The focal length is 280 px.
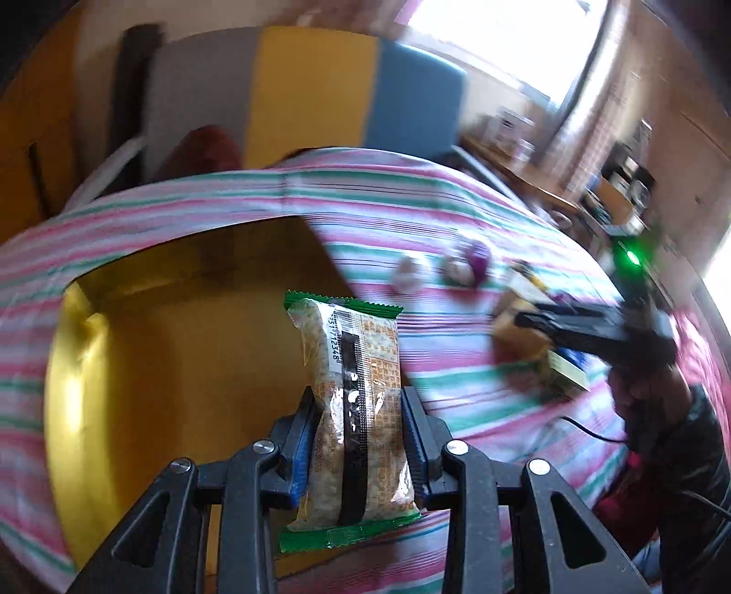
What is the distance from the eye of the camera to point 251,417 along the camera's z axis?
0.647 ft

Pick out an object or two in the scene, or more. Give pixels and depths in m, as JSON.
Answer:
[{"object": "striped table", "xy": [410, 220], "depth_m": 0.430}, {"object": "gold-lined box", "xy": [137, 365], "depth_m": 0.193}]

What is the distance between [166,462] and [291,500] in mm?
171

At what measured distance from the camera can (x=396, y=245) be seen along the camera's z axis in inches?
14.74

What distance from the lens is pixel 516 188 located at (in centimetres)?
87.0

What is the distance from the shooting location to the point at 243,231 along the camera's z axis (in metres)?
0.25

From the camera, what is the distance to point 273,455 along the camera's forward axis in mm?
73

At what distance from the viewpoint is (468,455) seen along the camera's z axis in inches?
2.79

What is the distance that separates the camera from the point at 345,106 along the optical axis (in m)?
0.71

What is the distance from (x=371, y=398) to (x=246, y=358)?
15.8 centimetres

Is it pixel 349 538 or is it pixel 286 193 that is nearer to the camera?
pixel 349 538

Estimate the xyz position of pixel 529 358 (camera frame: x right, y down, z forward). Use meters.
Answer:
(0.215, 0.050, 0.306)

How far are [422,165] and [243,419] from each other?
50.9 cm

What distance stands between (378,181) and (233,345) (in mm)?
363

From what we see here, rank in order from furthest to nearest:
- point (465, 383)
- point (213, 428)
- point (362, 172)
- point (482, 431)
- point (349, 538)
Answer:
point (362, 172)
point (465, 383)
point (482, 431)
point (213, 428)
point (349, 538)

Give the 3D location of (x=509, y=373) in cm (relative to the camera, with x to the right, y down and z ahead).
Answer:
(17.0, 6.2, 28.3)

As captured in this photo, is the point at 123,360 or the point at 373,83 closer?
the point at 123,360

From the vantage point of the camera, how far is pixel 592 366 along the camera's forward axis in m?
0.33
